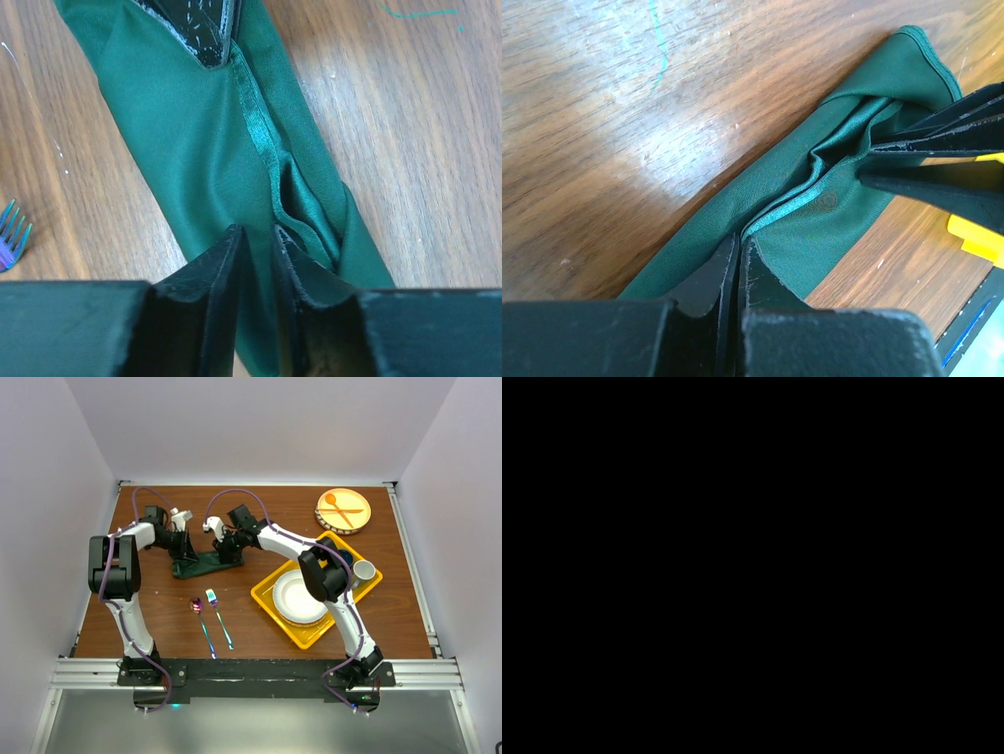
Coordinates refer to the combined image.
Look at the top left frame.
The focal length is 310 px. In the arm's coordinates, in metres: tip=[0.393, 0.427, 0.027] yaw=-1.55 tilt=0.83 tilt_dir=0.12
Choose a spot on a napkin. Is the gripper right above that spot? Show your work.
Napkin: at (187, 149)
Going straight down, the gripper lands at: (254, 230)
Offset right in the image ≈ -0.030 m
Offset up in the image ≈ 0.039 m
Image right, in the arm's axes = (cos(yaw), sin(yaw)) = (cos(-1.55), sin(-1.55)) = (0.021, -1.000)
Image up, in the arm's axes = (-sin(yaw), cos(yaw)) = (1.000, 0.021)
Move = offset right × image right + offset up × image up = -0.030 × (0.021, -1.000) + 0.039 × (1.000, 0.021) = (0.038, 0.031) m
New position = tip + move = (0.393, 0.427) + (0.038, 0.031) = (0.431, 0.458) m
Length of the move = √(0.038² + 0.031²) = 0.049 m
Lined up (within 0.02 m)? 0.049 ≥ 0.02, so no
